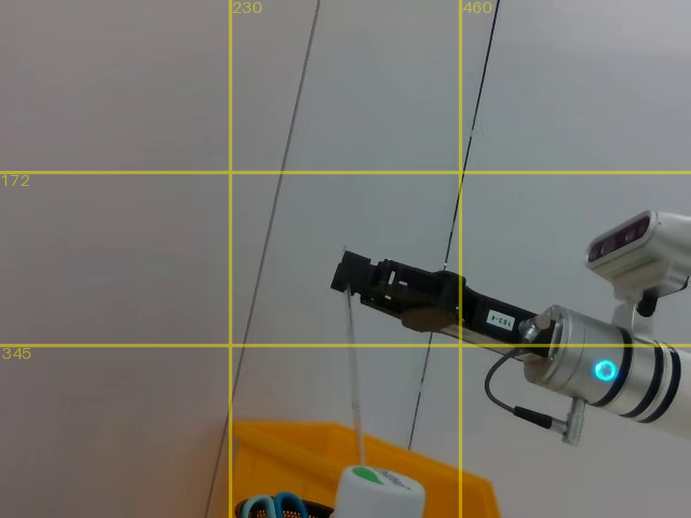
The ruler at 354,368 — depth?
around 79.2 cm
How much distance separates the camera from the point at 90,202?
around 46.1 cm
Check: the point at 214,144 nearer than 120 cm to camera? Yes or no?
yes
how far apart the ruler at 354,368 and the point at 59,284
around 41.6 cm
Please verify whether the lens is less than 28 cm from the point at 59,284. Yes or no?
no
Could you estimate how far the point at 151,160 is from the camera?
around 49.9 cm
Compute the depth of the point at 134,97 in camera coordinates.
around 47.9 cm
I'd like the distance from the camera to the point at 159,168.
around 50.7 cm
